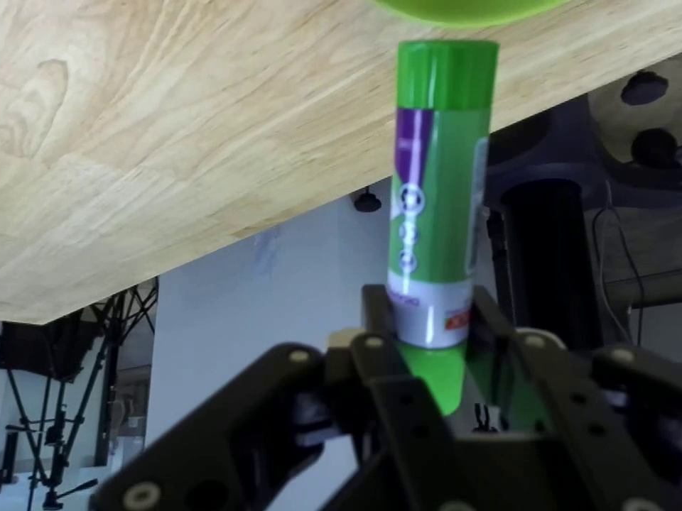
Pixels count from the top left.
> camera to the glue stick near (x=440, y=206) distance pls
Depth: 13.6 centimetres.
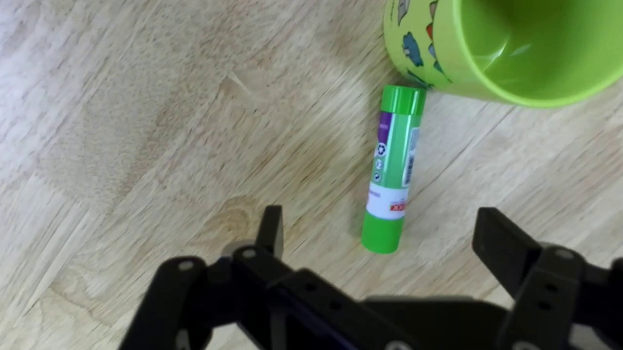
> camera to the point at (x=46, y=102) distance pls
Depth: 21.4 centimetres.
